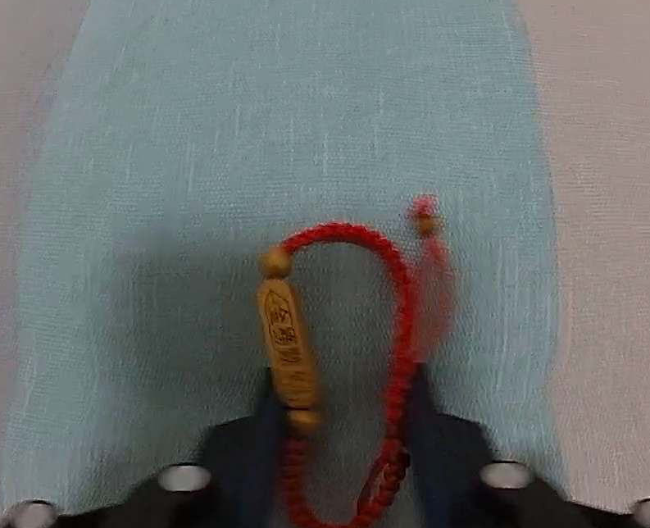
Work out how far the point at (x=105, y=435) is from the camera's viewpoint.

4.3 inches

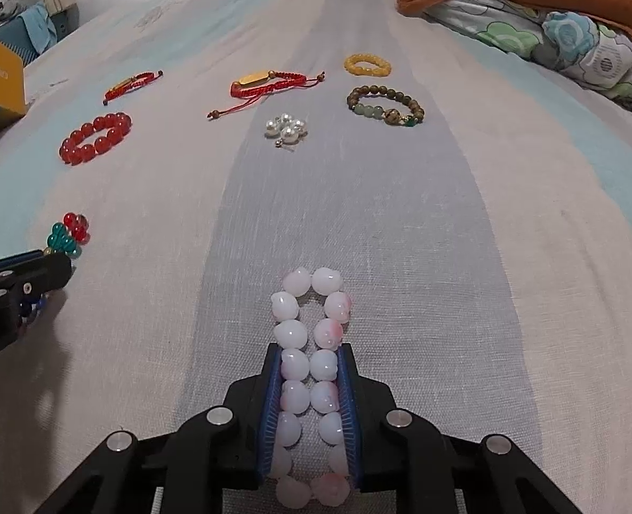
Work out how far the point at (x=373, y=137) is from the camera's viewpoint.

8.4 inches

